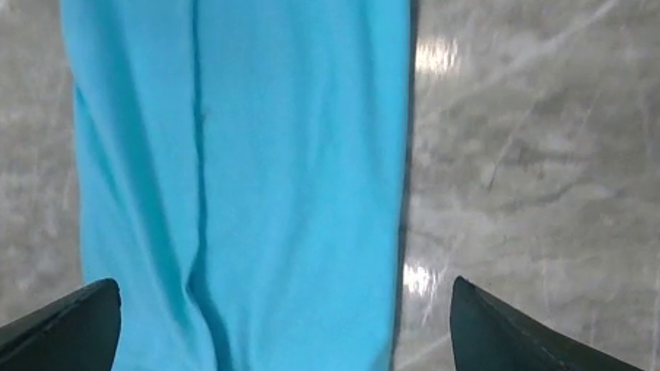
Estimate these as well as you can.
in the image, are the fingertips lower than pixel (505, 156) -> Yes.
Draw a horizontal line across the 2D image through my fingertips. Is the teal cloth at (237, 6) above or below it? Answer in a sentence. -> The teal cloth at (237, 6) appears above the fingertips in the 2D image.
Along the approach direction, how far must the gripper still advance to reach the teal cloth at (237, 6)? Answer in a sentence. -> For the fingertips to be even with the teal cloth at (237, 6), the arm must advance 7.4 in.
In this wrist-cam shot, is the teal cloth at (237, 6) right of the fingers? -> no
